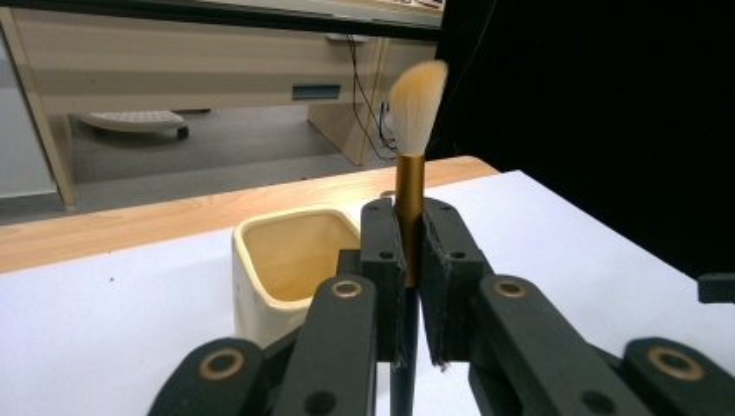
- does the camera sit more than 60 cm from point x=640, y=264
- no
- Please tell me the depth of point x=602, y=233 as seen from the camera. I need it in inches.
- I'd estimate 20.5 in.
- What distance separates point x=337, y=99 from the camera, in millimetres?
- Point x=337, y=99 sits about 1582 mm away.
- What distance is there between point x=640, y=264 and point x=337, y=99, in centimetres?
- I'd say 131.7 cm.
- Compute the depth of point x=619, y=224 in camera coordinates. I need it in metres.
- It's roughly 1.216 m from the lens.
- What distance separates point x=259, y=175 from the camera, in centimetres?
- Around 158.8 cm.
